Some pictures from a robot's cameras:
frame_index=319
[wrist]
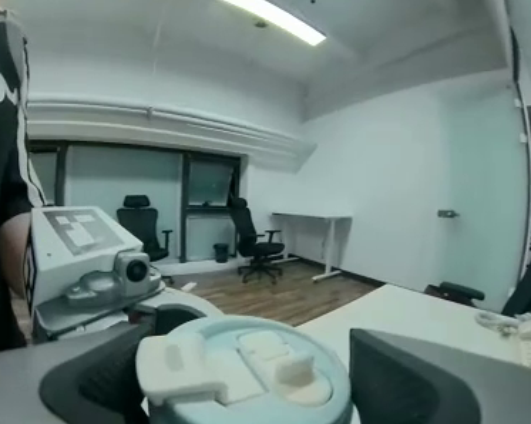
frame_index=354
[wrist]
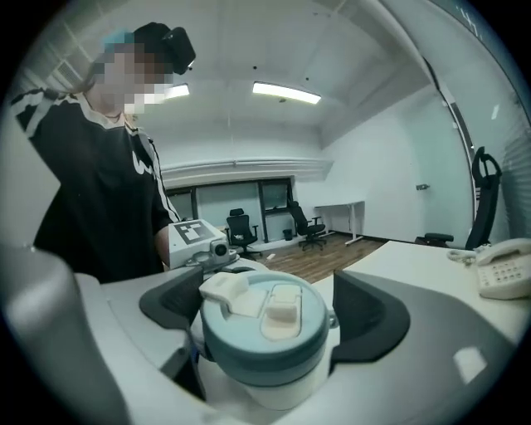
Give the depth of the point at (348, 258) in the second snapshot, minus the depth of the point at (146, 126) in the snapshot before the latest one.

-0.49 m

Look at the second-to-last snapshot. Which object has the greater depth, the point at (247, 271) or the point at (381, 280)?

The point at (247, 271)

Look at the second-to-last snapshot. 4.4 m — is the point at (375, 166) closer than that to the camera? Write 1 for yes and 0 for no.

1

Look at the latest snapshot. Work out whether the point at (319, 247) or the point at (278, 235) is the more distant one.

The point at (278, 235)

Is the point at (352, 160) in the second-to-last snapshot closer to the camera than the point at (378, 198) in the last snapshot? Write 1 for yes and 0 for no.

0

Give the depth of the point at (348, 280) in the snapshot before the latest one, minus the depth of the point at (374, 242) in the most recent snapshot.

0.69 m

